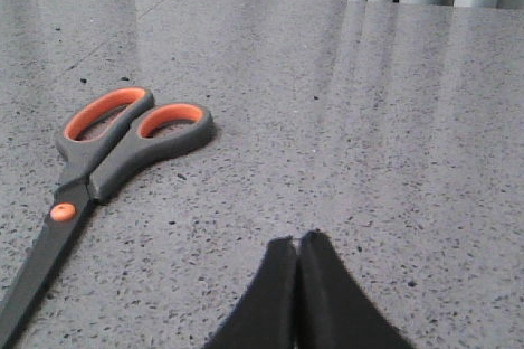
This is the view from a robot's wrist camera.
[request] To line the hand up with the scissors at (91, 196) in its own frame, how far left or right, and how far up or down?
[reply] Left: 0.096 meters, down: 0.048 meters.
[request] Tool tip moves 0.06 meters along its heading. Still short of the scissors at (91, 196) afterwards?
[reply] Yes.
